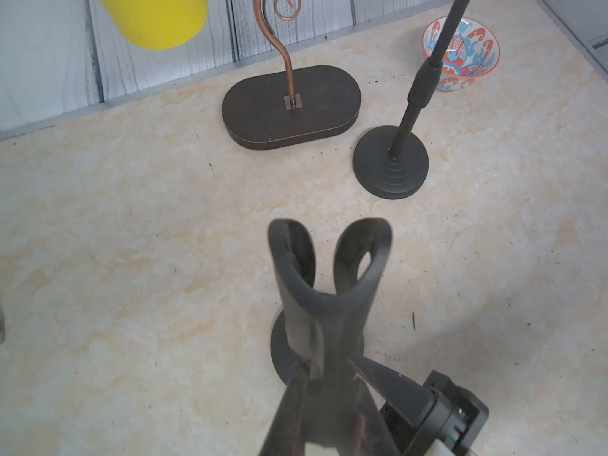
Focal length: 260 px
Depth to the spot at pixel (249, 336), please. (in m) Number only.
0.318
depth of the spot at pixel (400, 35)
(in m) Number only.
0.482
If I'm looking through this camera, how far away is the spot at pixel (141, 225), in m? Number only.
0.372
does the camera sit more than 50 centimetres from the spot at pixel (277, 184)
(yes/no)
No
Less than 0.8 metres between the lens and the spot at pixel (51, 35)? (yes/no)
Yes
